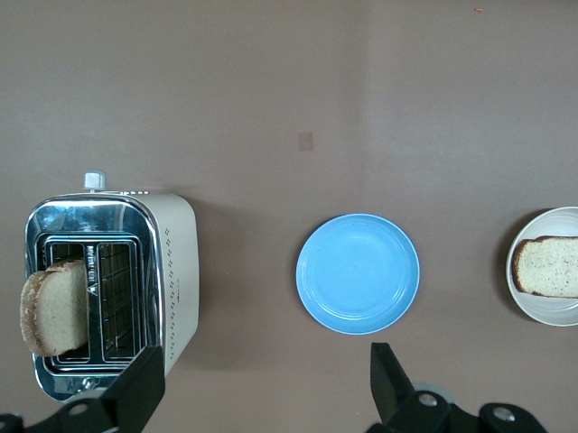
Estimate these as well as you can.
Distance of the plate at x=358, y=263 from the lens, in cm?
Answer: About 57.3 centimetres
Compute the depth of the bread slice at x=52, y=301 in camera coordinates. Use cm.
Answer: About 36.9 centimetres
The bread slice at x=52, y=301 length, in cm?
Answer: About 9.7 centimetres
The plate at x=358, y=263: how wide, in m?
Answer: About 0.197 metres
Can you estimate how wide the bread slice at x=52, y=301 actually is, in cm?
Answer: About 6.7 centimetres
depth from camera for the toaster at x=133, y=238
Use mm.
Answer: About 387 millimetres
